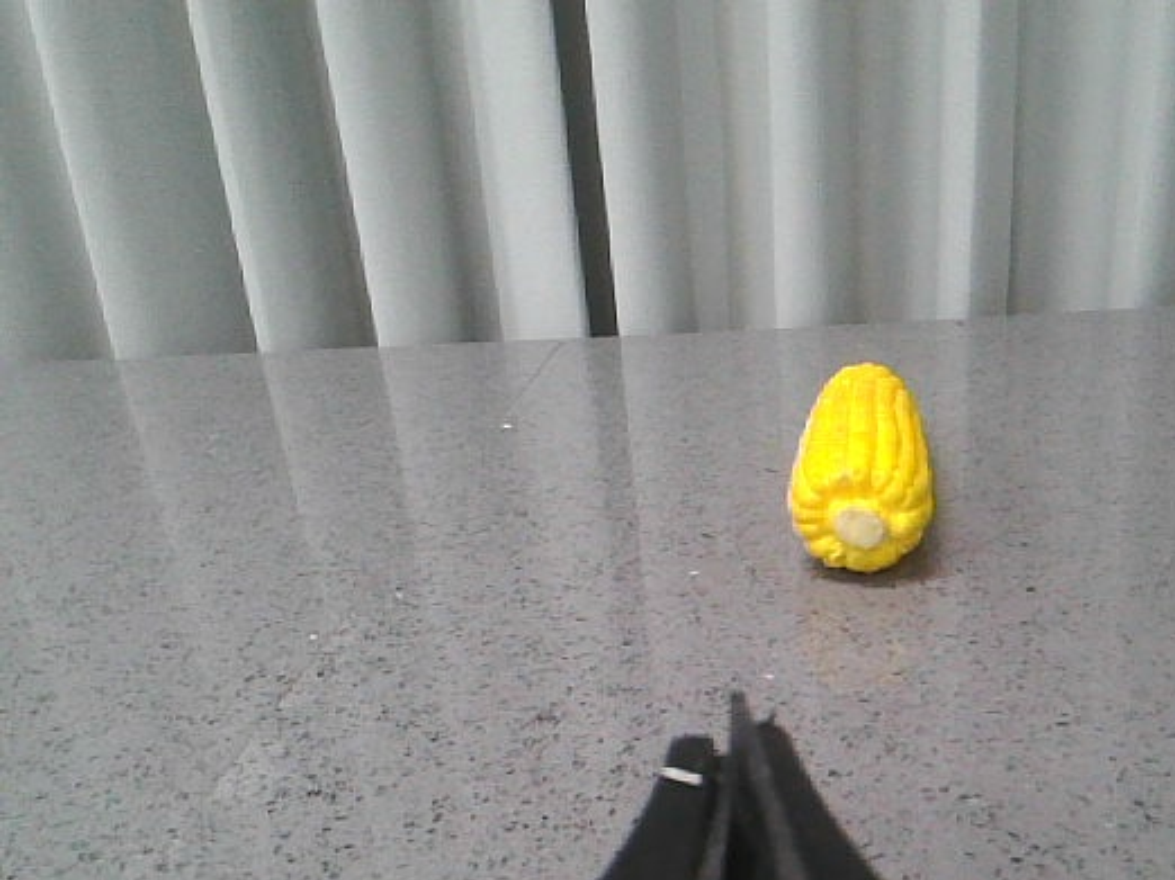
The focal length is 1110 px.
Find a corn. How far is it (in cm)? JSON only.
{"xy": [860, 469], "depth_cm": 37.4}
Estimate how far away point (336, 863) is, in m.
0.272
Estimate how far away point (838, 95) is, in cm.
71.1
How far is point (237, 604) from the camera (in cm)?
40.9
